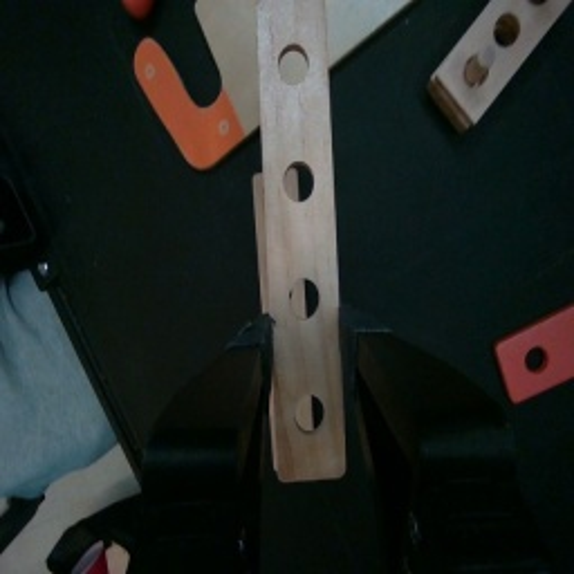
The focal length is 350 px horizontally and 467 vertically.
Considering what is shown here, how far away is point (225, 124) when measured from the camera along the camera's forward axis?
0.227 metres

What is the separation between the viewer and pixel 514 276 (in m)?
0.208

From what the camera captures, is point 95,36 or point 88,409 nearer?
point 95,36

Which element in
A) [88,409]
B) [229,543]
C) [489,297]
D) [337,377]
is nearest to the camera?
[229,543]

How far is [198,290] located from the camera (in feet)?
0.778

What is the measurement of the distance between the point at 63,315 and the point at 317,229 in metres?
0.218

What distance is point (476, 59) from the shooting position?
0.617 ft

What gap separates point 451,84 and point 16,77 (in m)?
0.296

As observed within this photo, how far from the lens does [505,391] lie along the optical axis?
21.7cm

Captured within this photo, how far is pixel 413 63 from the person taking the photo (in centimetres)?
21.1

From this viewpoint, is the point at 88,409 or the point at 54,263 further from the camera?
the point at 88,409

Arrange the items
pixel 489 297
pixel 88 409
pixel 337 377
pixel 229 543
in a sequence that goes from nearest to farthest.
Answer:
1. pixel 229 543
2. pixel 337 377
3. pixel 489 297
4. pixel 88 409

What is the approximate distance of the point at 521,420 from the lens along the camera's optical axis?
216mm

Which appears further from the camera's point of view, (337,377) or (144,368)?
(144,368)

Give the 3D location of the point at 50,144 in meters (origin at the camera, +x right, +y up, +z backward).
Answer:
(-0.172, 0.076, -0.251)

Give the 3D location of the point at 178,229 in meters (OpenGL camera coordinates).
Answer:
(-0.075, 0.028, -0.237)

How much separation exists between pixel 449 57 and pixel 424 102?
0.022m

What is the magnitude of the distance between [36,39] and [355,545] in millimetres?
351

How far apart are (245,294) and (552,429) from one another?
0.659 feet

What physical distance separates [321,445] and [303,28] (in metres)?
0.118

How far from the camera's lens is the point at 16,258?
0.248 metres

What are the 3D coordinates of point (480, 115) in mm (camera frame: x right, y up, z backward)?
(108, 72, -196)

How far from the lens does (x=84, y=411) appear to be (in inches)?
14.01
